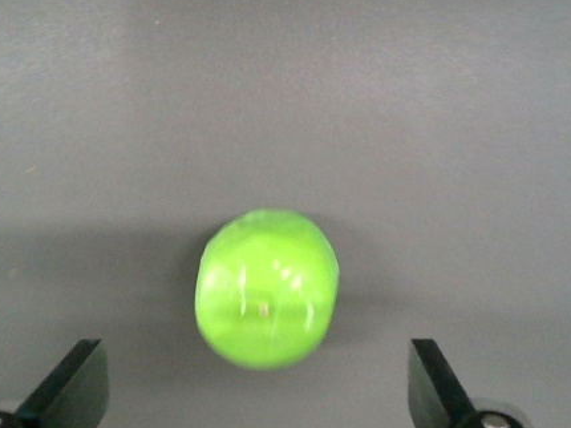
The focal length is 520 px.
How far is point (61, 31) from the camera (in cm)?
29.0
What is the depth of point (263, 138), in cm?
29.5
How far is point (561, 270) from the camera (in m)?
0.300
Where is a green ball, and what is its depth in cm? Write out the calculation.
Location: (270, 270)
Opposite edges: (199, 278), (335, 300)
Apparent size = √((335 − 199)² + (300 − 278)²) = 138 px
Physical size ≈ 6.4 cm
Distance = focal length × physical size / apparent size = 520 × 6.4 / 138 = 24.1 cm
